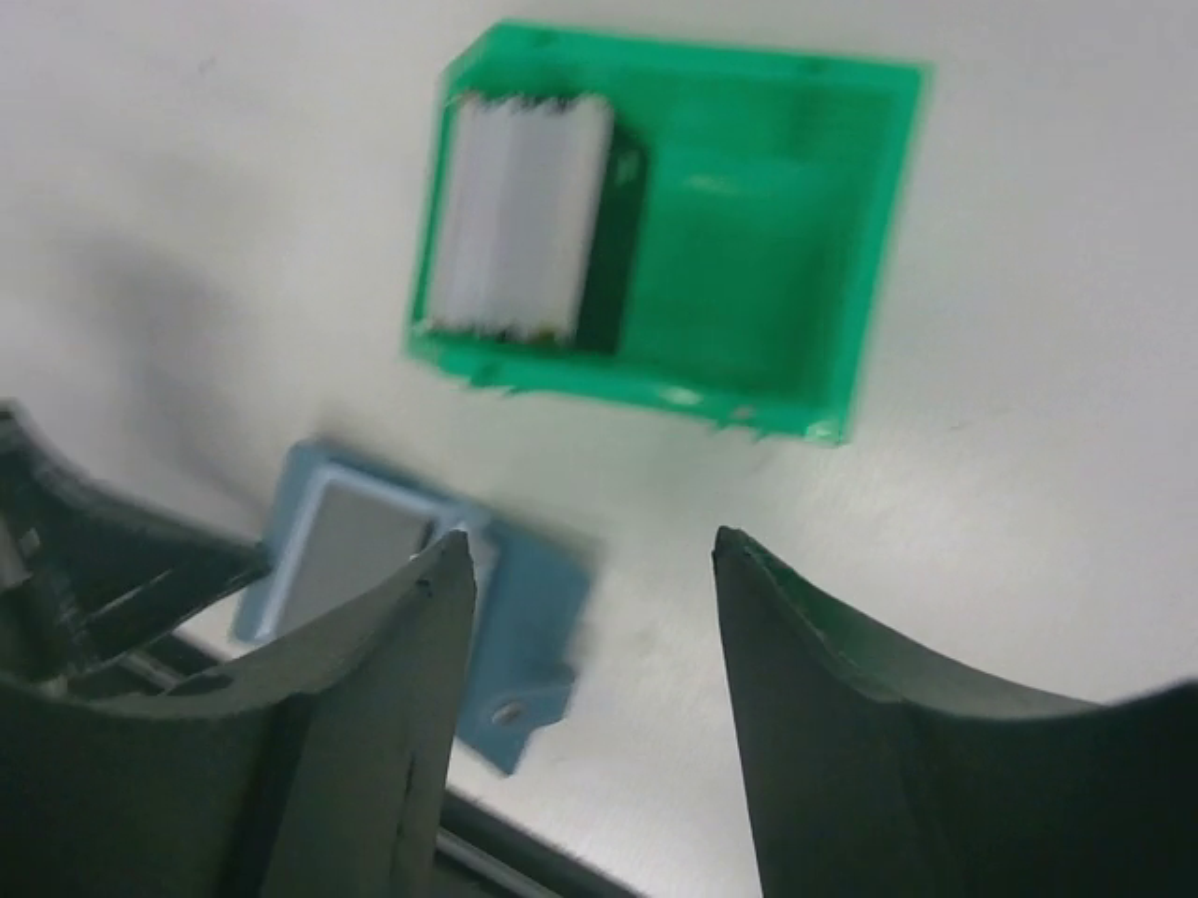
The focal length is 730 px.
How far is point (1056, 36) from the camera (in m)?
0.275
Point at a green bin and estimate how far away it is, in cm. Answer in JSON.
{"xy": [749, 225], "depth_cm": 30.6}
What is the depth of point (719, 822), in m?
0.336
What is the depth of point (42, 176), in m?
0.370
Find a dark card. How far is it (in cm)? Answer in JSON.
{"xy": [609, 262], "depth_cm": 29.2}
